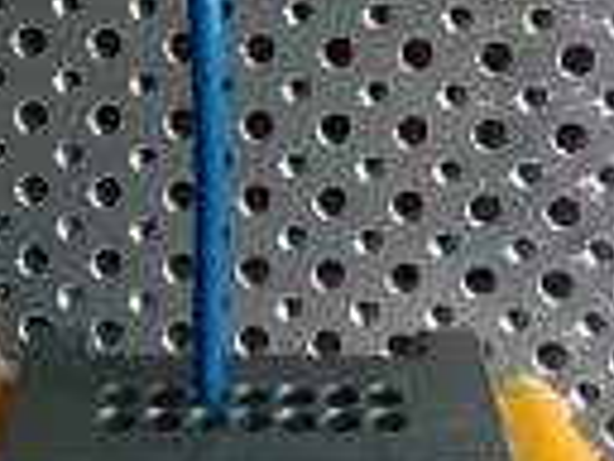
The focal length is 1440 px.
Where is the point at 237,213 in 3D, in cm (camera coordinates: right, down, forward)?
(-1.8, -0.4, 38.2)

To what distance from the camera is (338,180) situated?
1.239ft

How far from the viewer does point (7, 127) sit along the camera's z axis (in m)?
0.38

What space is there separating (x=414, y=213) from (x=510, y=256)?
28 millimetres

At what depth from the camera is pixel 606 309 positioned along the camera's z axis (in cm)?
38.6

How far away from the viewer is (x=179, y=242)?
384 millimetres

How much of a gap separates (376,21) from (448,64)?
21 millimetres

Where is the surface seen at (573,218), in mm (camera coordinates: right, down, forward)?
(70, -3, 382)

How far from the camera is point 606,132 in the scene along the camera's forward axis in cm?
37.2

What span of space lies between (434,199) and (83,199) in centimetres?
9.3

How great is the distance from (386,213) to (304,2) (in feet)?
0.20

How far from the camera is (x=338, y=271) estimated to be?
39.2 centimetres

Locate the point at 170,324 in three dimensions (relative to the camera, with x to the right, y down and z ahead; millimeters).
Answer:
(-37, 26, 392)

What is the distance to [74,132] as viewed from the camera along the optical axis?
14.83 inches

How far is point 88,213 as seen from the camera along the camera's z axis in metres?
0.38

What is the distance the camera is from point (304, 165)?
1.249 feet

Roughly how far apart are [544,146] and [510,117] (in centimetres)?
1.2
